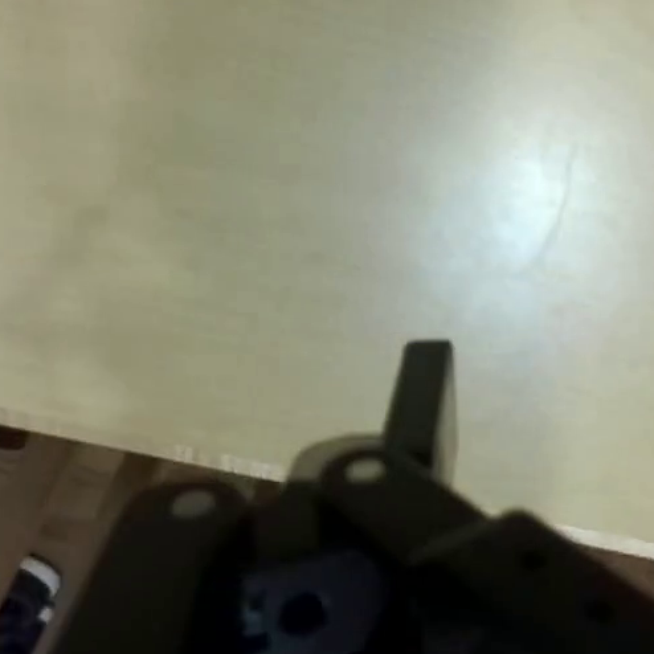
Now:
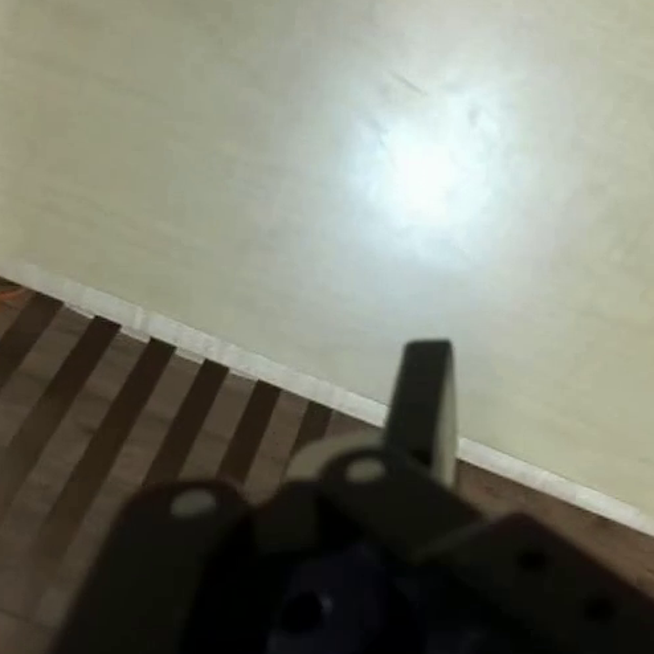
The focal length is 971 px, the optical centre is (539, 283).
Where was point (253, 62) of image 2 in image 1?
[456, 308]
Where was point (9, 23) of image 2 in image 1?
[273, 312]
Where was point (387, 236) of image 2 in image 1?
[572, 409]
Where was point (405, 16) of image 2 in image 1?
[567, 258]
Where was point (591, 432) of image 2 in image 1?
out of view
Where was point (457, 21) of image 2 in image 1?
[607, 254]
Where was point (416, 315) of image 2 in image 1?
[602, 461]
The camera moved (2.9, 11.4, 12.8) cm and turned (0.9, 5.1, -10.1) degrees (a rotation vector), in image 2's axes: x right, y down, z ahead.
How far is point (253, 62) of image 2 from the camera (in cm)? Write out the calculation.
In image 1: (456, 308)
Lens distortion: small
Corrected for the turn = (456, 308) rotated by (-0.9, -5.1, 10.1) degrees = (364, 301)
Shift in y = 301 - 62 = 239 px
Pixels from centre = 301 - 283 = 18 px
Depth = (focal length * move down - pixels from centre * move ahead) / shift = (971 * 11.4 - 18 * 12.8) / 239 = (11069.4 - 230.4) / 239 = 10839 / 239 = 45.4 cm
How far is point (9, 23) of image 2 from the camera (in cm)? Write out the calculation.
In image 1: (273, 312)
Lens distortion: small
Corrected for the turn = (273, 312) rotated by (-0.9, -5.1, 10.1) degrees = (176, 272)
Shift in y = 272 - 23 = 249 px
Pixels from centre = 272 - 283 = -11 px
Depth = (focal length * move down - pixels from centre * move ahead) / shift = (971 * 11.4 - (-11) * 12.8) / 249 = (11069.4 - (-140.8)) / 249 = 11210.2 / 249 = 45.0 cm
